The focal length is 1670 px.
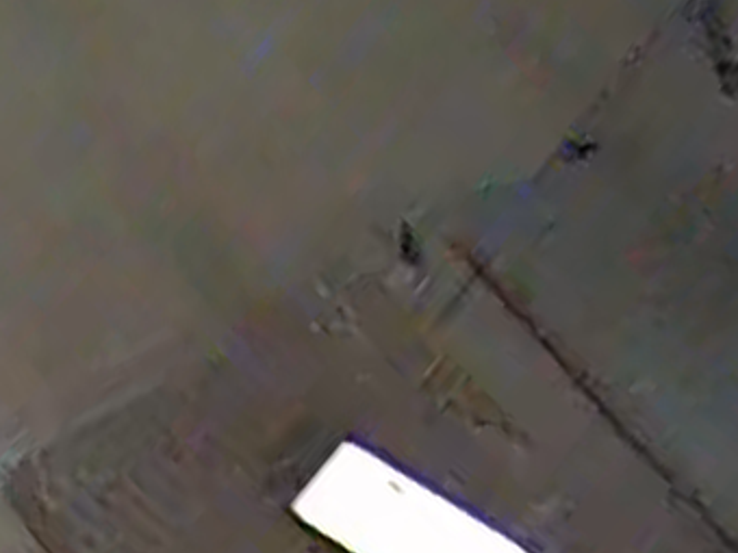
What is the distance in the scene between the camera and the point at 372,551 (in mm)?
1170

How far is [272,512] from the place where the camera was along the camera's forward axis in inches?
46.39

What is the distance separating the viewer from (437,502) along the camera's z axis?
3.850ft

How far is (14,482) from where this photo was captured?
115.0 centimetres

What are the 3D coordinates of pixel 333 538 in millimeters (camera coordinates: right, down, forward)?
(-25, 185, 1175)

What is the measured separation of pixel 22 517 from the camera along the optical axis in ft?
3.783

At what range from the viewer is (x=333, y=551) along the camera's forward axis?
3.852 feet

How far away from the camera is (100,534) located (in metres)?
1.165

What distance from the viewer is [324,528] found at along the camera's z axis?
117.7 centimetres

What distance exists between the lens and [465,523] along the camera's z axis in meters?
1.171

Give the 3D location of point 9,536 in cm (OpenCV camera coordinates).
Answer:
(-25.4, 18.5, 116.2)

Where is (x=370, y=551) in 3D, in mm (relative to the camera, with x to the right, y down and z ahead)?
(1, 193, 1170)
